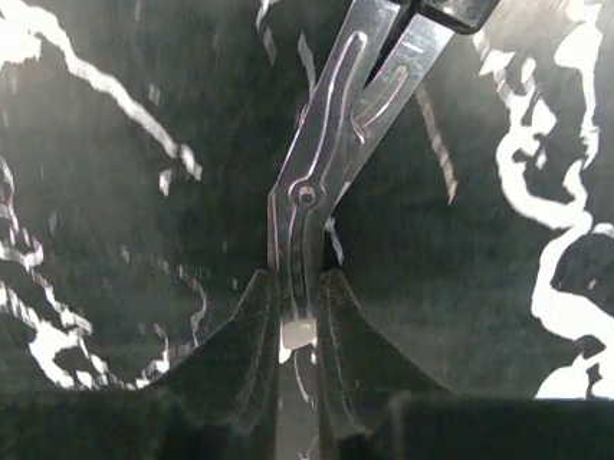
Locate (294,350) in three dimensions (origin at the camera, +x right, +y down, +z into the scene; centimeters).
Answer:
(-0.3, 3.1, 16.5)

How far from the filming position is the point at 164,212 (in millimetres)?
142

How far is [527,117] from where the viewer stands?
0.12 metres

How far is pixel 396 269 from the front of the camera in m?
0.15

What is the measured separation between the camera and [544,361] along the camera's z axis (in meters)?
0.16

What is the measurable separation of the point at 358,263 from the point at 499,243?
0.106 ft

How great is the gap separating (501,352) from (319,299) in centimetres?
6.0

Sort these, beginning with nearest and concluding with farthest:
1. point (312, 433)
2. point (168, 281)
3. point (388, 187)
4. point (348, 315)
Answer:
1. point (348, 315)
2. point (388, 187)
3. point (168, 281)
4. point (312, 433)

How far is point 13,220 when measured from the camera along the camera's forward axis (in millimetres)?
146

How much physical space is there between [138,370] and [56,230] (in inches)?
1.97

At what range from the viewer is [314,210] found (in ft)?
0.45

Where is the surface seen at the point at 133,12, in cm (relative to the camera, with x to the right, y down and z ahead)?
(-3.2, -4.0, 11.4)

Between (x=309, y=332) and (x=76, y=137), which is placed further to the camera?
(x=309, y=332)

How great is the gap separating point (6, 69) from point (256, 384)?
0.08 m

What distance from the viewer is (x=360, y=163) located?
128 mm

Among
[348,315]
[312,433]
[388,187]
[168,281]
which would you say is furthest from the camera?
[312,433]

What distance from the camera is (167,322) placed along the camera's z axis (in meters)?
0.16

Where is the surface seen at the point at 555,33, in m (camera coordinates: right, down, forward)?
(0.046, -0.036, 0.112)

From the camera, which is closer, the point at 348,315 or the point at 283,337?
the point at 348,315

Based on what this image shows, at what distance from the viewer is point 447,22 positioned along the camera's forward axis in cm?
10.7

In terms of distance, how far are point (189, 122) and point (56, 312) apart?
70mm

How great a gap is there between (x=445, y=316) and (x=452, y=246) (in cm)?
2.3
